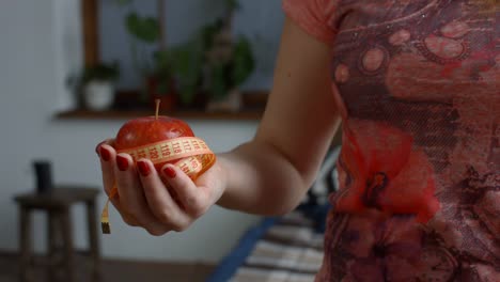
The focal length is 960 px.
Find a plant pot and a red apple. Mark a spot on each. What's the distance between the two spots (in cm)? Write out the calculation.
Plant pot: pixel (98, 95), depth ≈ 314.4 cm
Red apple: pixel (165, 144), depth ≈ 87.0 cm
Gap in the image plane ≈ 44.6 cm
Depth gap = 314.4 - 87.0 = 227.4 cm
Total distance = sqrt(gap in the image plane^2 + depth gap^2) = sqrt(44.6^2 + 227.4^2) = 231.7 cm
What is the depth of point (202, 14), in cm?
312.4
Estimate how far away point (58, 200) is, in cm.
272.3
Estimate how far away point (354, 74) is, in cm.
87.5
